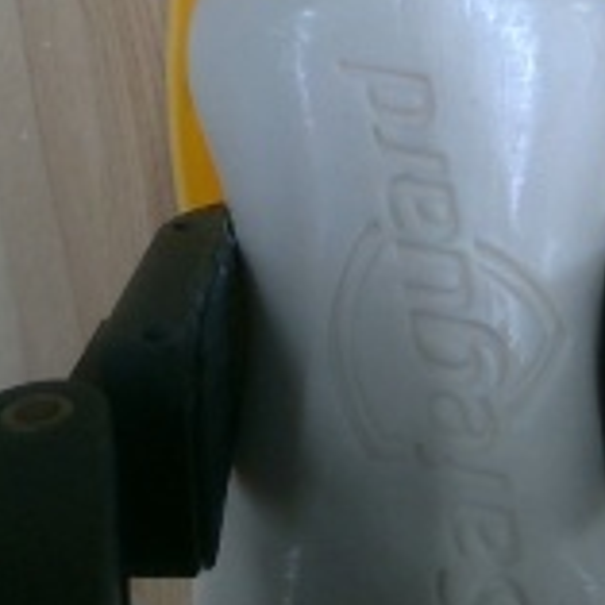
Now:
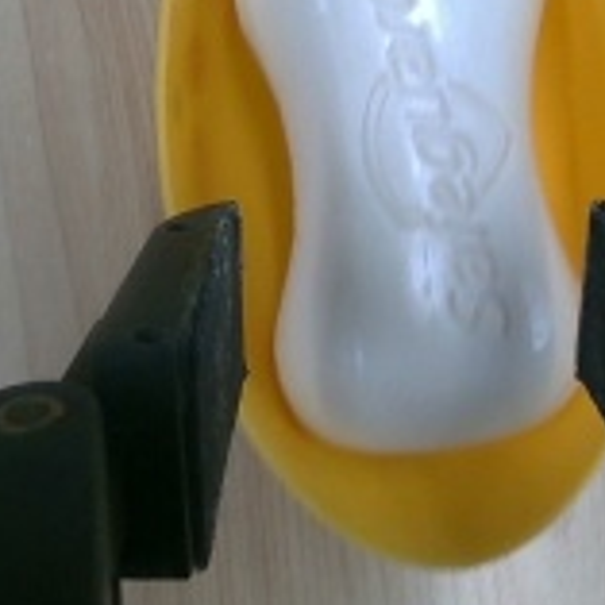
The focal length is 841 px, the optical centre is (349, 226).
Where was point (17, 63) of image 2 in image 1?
[9, 49]
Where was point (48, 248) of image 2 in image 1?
[46, 252]
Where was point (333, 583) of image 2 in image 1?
out of view
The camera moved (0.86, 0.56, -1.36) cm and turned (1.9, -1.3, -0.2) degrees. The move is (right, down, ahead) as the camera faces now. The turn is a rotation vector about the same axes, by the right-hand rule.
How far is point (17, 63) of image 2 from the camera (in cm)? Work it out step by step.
Same point in image 1: (9, 49)
Lens distortion: small
With the camera's turn undone = (9, 49) rotated by (-1.9, 1.3, 0.2) degrees = (34, 78)
Shift in x = 34 − 17 = 17 px
Pixels from centre = 34 − 349 = -315 px
Depth = (focal length × move right − pixels from centre × move ahead) ÷ shift = (841 × 0.86 − (-315) × (-1.36)) ÷ 17 = (723.26 − 428.4) ÷ 17 = 294.86 ÷ 17 = 17.3 cm
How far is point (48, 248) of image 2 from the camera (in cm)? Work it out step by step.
Same point in image 1: (46, 252)
Lens distortion: small
With the camera's turn undone = (46, 252) rotated by (-1.9, 1.3, 0.2) degrees = (67, 279)
Shift in y = 279 − 248 = 31 px
Pixels from centre = 279 − 226 = 53 px
Depth = (focal length × move down − pixels from centre × move ahead) ÷ shift = (841 × 0.56 − 53 × (-1.36)) ÷ 31 = (470.96 − (-72.08)) ÷ 31 = 543.04 ÷ 31 = 17.5 cm
